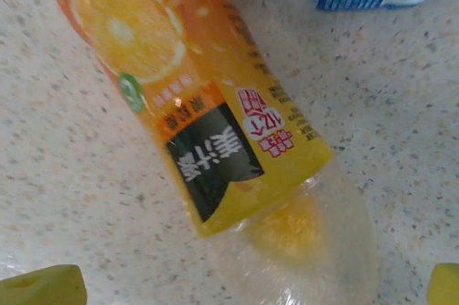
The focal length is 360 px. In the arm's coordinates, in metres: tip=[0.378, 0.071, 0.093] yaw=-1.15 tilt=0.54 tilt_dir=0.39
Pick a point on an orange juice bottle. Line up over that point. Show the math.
Orange juice bottle: pixel (265, 189)
Going straight down, the gripper lands at: (253, 259)
Offset right in the picture ≈ 0.004 m
Offset up in the picture ≈ 0.023 m
Picture right, in the arm's axes = (cos(yaw), sin(yaw)) = (cos(-1.15), sin(-1.15)) = (0.408, -0.913)
Picture up, in the arm's axes = (-sin(yaw), cos(yaw)) = (0.913, 0.408)
Move = offset right × picture right + offset up × picture up = 0.004 × (0.408, -0.913) + 0.023 × (0.913, 0.408) = (0.023, 0.006) m
New position = tip + move = (0.378, 0.071) + (0.023, 0.006) = (0.401, 0.077) m
Distance to move = √(0.023² + 0.006²) = 0.024 m
Already lined up (within 0.02 m)? 0.024 ≥ 0.02, so no
